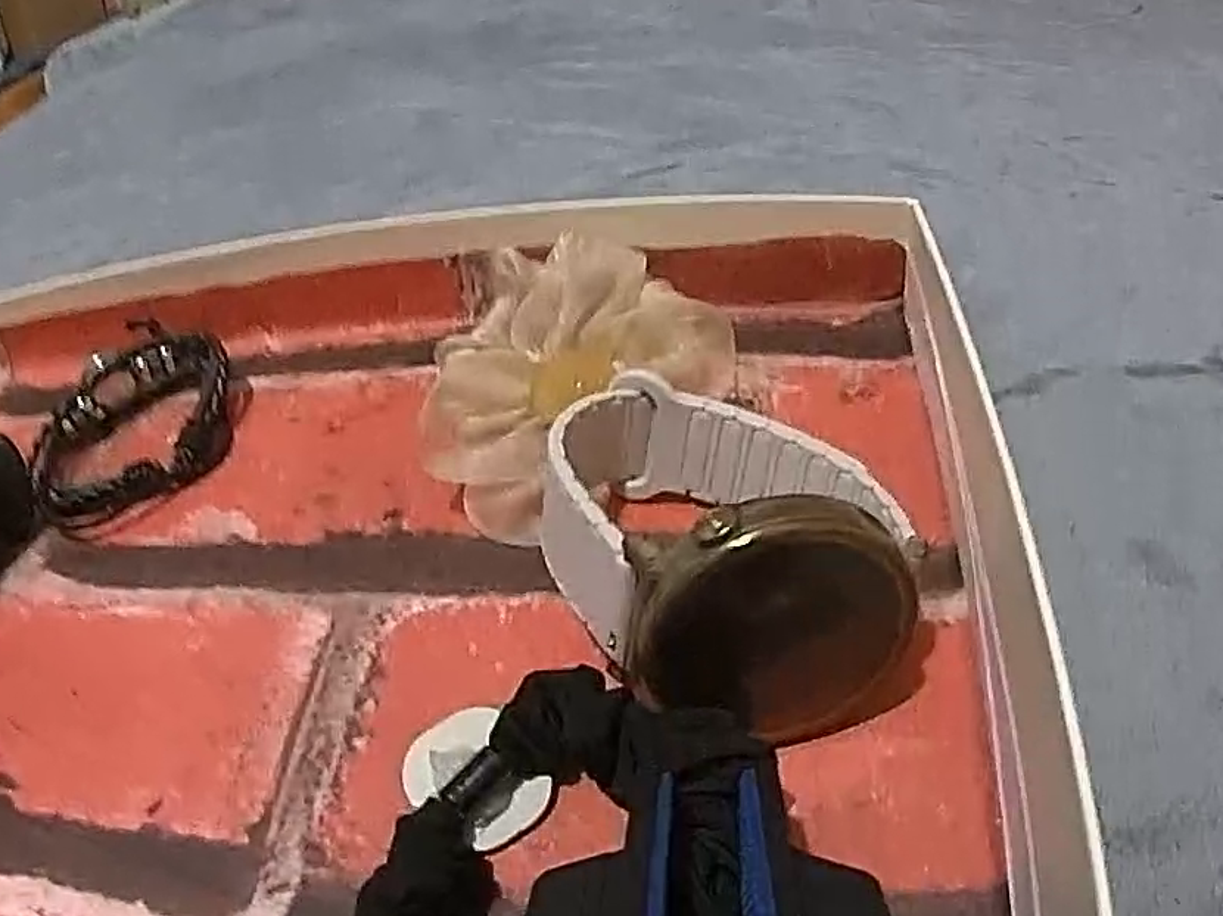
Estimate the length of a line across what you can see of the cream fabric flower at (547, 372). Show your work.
Real size ~ 6.6 cm
Edge pixels: (427, 469), (661, 280)
Size in the image = sqrt((661 - 427)**2 + (469 - 280)**2) = 301 px
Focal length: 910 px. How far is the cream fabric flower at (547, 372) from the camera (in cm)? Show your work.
Depth = focal length * real size / size in the image = 910 * 6.6 / 301 = 20.0 cm
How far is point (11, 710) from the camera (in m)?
0.16
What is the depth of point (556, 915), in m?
0.08
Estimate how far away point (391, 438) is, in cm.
21.7
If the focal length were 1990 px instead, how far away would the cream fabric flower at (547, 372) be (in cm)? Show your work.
Depth = focal length * real size / size in the image = 1990 * 6.6 / 301 = 43.6 cm
